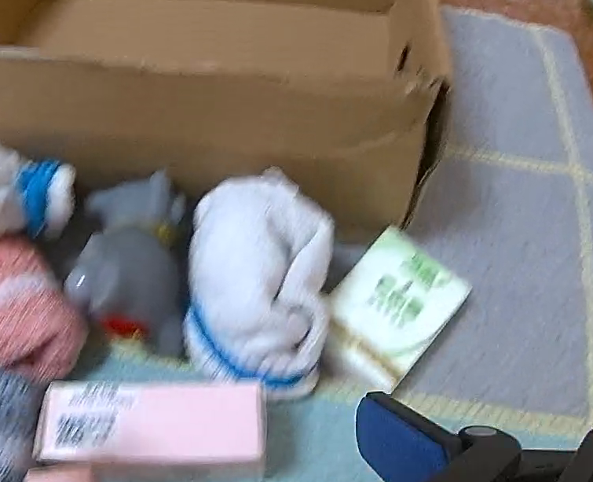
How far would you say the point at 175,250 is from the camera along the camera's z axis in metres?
0.251

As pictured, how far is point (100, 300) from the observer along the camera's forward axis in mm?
208

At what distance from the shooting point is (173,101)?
8.37 inches

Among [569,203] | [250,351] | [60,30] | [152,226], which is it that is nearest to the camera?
[250,351]

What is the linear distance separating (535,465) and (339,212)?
18.1 cm

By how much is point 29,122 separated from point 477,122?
25.3 centimetres

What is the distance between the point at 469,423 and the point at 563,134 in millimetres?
203

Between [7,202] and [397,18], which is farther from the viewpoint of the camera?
[397,18]

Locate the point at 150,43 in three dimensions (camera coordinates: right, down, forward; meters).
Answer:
(-0.096, -0.137, 0.379)

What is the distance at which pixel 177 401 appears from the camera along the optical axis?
193 mm

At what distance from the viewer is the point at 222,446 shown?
185 millimetres

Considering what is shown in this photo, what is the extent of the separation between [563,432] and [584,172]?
16.2 cm

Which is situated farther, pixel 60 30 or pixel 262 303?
pixel 60 30

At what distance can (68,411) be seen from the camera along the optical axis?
18.8 cm

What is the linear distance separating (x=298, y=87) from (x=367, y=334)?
0.099 metres

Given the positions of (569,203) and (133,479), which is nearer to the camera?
(133,479)

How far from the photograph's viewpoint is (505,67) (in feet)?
1.239

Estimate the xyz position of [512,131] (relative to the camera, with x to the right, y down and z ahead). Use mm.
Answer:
(135, -66, 338)

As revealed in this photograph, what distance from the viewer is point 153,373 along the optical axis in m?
0.239

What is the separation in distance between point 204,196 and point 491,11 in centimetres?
31.2

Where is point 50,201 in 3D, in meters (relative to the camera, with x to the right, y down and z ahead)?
(-0.105, -0.017, 0.235)

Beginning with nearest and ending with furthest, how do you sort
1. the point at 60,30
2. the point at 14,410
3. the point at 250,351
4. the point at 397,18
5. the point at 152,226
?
the point at 14,410, the point at 250,351, the point at 152,226, the point at 397,18, the point at 60,30

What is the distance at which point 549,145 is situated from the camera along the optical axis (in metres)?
0.333
